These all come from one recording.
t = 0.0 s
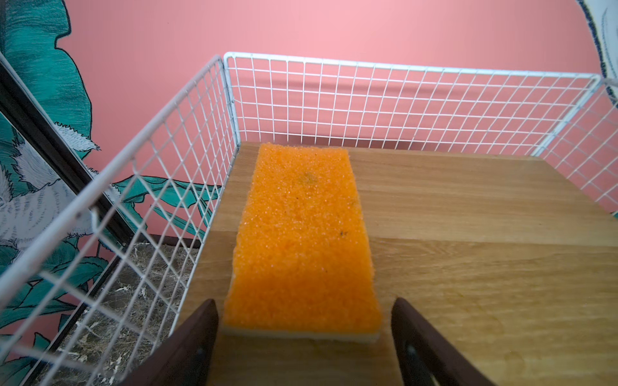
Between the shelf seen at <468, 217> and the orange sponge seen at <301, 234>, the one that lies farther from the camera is the shelf.
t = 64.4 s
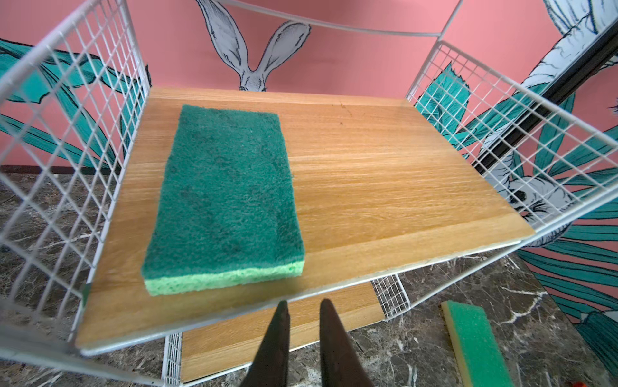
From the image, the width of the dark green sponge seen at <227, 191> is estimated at 2.7 inches.
